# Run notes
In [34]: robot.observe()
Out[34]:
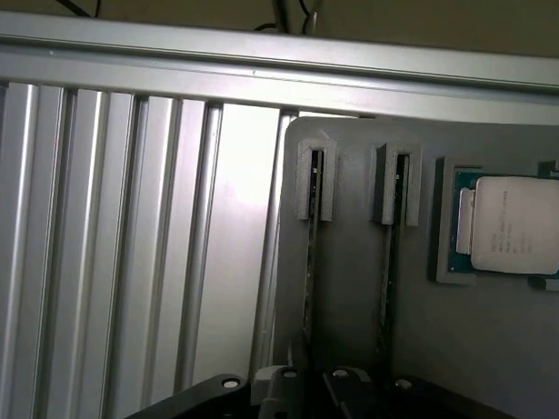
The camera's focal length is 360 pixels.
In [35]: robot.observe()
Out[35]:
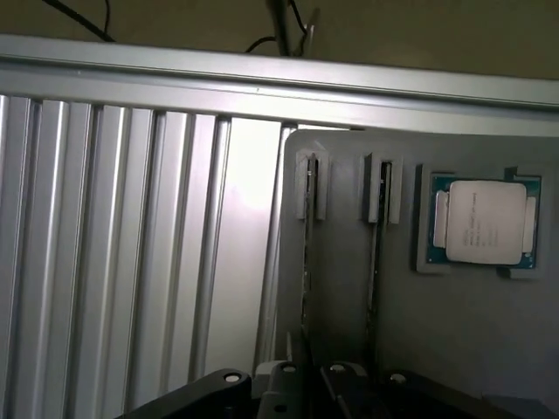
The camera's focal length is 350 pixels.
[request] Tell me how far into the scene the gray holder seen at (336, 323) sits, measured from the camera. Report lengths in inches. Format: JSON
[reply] {"value_in": 7.4}
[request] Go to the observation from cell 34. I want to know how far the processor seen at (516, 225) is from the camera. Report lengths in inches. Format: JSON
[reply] {"value_in": 6.0}
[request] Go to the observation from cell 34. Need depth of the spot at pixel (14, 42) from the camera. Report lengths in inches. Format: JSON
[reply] {"value_in": 7.4}
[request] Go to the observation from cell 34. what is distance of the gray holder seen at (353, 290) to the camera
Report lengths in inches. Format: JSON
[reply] {"value_in": 6.7}
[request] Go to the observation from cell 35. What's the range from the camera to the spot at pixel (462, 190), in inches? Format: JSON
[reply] {"value_in": 6.8}
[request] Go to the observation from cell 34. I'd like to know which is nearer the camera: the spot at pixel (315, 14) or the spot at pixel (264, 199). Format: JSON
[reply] {"value": "spot at pixel (264, 199)"}
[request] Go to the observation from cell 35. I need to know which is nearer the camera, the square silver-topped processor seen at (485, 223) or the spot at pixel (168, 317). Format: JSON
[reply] {"value": "square silver-topped processor seen at (485, 223)"}
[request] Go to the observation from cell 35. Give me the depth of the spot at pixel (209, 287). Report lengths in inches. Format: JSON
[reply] {"value_in": 8.2}
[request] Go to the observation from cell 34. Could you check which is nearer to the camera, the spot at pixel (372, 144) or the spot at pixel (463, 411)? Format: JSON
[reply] {"value": "spot at pixel (463, 411)"}
